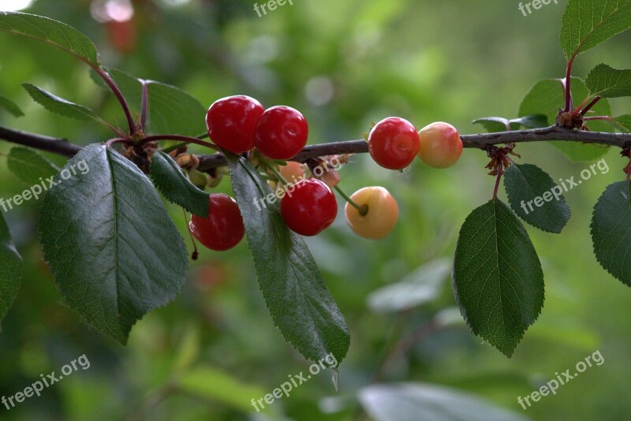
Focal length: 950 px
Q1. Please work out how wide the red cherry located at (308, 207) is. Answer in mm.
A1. About 17 millimetres, judging by the image.

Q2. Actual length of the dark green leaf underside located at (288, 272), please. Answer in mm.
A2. I'd say 69 millimetres.

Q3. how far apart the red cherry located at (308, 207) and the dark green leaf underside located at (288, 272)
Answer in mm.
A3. ~23 millimetres

